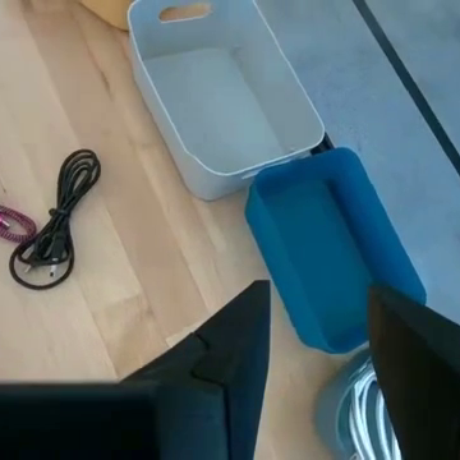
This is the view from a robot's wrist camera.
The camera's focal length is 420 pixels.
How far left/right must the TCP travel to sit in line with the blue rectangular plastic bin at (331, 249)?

right 1.7 inches

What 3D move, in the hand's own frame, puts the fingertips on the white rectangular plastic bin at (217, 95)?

left 3.4 inches / up 1.2 inches / forward 16.0 inches

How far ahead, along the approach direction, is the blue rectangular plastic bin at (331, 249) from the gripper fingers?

13.1 inches

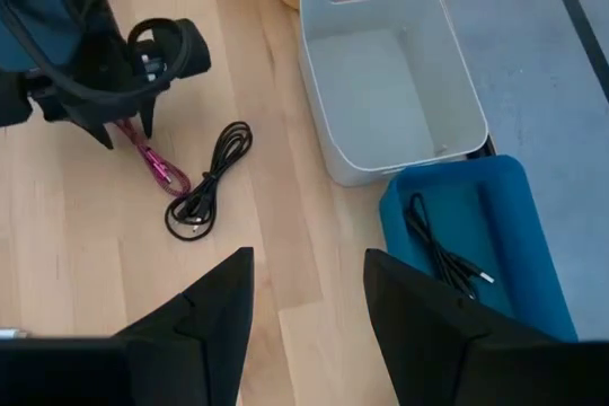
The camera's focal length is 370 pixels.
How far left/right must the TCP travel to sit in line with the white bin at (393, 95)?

right 4.7 inches

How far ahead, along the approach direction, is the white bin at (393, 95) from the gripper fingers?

13.1 inches

